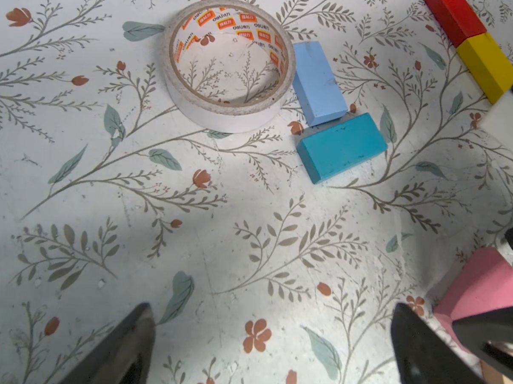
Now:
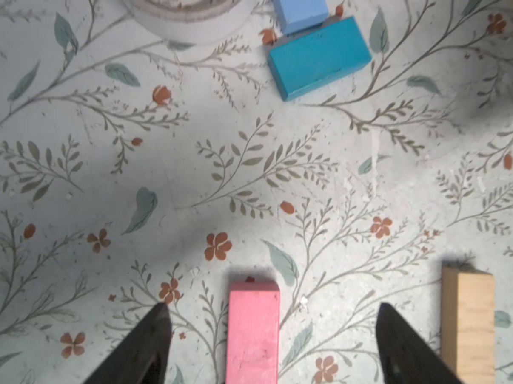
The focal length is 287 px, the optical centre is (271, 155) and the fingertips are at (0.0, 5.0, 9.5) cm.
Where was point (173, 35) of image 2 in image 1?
[214, 125]
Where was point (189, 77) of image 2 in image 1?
[228, 161]
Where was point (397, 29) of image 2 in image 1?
[401, 123]
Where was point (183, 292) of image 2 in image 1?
out of view
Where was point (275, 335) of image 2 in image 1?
out of view
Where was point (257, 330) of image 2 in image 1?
out of view
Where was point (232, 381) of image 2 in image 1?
out of view
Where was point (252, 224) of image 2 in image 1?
[290, 309]
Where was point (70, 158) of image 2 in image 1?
[106, 242]
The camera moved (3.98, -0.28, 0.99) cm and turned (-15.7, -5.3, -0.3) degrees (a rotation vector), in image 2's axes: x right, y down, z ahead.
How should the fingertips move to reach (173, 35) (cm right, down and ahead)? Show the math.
In image 1: (214, 125)
Lens distortion: small
With the camera's turn undone = (214, 125) rotated by (15.7, 5.3, 0.3) degrees = (239, 42)
Parallax in x = 239 - 173 = 66 px
Pixels from centre = 239 - 271 = -32 px
Depth = (focal length * move right - pixels from centre * move ahead) / parallax = (287 * 3.98 - (-32) * 0.99) / 66 = (1142.26 - (-31.68)) / 66 = 1173.94 / 66 = 17.8 cm
Right of the camera ~ -6.1 cm
Down from the camera ~ -7.0 cm
From the fingertips = (right, down, depth) - fingertips = (-6.1, -7.0, 17.8) - (0.0, 5.0, 9.5) = (-6.1, -12.0, 8.3) cm
If I closed now, would that point be between the fingertips? no
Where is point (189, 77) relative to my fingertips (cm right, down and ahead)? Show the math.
In image 1: (228, 161)
Lens distortion: small
With the camera's turn undone = (228, 161) rotated by (15.7, 5.3, 0.3) degrees = (254, 81)
Parallax in x = 254 - 189 = 65 px
Pixels from centre = 254 - 271 = -17 px
Depth = (focal length * move right - pixels from centre * move ahead) / parallax = (287 * 3.98 - (-17) * 0.99) / 65 = (1142.26 - (-16.83)) / 65 = 1159.09 / 65 = 17.8 cm
Right of the camera ~ -5.1 cm
Down from the camera ~ -4.6 cm
From the fingertips = (right, down, depth) - fingertips = (-5.1, -4.6, 17.8) - (0.0, 5.0, 9.5) = (-5.1, -9.6, 8.3) cm
If I closed now, would that point be between the fingertips? no
